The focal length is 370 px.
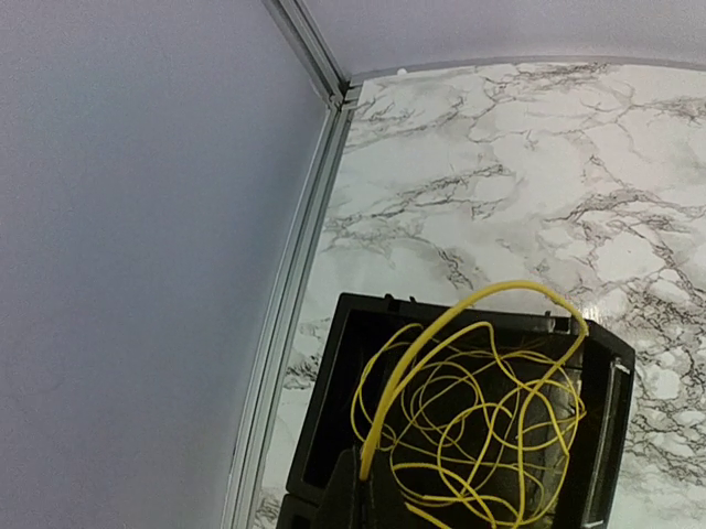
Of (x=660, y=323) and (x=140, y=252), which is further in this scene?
(x=140, y=252)

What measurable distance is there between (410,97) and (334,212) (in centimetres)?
16.3

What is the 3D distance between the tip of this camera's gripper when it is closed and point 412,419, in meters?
0.15

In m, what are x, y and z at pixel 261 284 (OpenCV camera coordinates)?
(-0.102, 0.014, 0.380)

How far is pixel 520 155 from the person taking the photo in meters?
0.30

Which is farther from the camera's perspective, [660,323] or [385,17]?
[385,17]

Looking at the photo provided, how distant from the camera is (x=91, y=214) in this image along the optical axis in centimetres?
20.8

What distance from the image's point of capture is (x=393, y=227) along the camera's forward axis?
0.32m

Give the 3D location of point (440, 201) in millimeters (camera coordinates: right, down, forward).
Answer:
(70, -61, 313)

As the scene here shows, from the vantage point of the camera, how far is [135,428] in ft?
0.78

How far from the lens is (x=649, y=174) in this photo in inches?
9.67

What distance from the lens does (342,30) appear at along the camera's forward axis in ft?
1.30

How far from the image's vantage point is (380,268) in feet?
1.01

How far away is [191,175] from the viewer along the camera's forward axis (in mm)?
290

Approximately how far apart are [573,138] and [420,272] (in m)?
0.19

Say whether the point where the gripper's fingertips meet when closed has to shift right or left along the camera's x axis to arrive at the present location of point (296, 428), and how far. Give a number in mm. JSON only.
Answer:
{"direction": "left", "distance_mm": 52}

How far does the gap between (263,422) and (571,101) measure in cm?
42.4

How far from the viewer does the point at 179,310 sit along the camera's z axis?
285 mm

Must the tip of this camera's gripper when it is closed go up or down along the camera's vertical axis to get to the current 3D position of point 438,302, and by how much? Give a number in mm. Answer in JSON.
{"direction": "up", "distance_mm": 30}

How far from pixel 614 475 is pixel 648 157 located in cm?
26.3

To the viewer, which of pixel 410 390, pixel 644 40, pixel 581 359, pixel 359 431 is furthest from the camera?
pixel 644 40

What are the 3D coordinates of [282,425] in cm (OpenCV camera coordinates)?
(-6.2, 12.5, 28.1)

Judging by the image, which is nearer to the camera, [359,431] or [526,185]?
[359,431]

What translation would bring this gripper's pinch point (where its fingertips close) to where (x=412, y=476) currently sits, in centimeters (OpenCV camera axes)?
(3.3, 8.1, 12.4)

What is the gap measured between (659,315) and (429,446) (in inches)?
7.39

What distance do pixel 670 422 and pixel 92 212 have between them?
1.367 feet

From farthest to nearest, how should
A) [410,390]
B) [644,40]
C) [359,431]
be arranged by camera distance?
[644,40]
[410,390]
[359,431]
